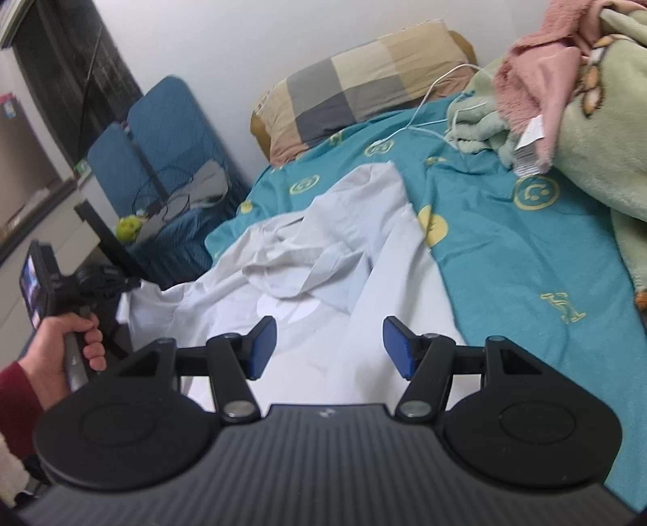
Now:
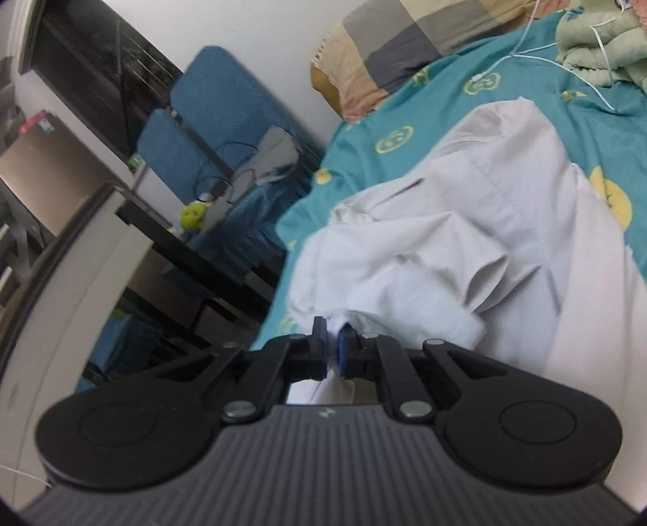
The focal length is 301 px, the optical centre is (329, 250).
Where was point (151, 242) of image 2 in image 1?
[98, 239]
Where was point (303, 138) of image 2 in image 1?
[234, 174]
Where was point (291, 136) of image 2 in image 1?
[224, 170]
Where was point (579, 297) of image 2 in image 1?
[380, 265]
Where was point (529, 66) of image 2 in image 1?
[418, 136]
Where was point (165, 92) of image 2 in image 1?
[122, 107]
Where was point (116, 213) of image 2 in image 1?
[75, 208]
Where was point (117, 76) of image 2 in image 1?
[85, 81]
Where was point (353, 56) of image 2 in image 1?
[288, 112]
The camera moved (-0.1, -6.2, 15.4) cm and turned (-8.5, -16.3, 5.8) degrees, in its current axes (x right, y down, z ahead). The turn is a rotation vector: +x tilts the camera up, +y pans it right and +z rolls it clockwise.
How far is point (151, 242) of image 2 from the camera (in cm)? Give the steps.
Same point in image 1: (98, 239)
Lens distortion: too large to triangulate
Depth: about 64.2 cm
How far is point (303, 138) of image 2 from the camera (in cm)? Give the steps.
Same point in image 1: (234, 174)
Lens distortion: too large to triangulate
Depth: about 110.3 cm
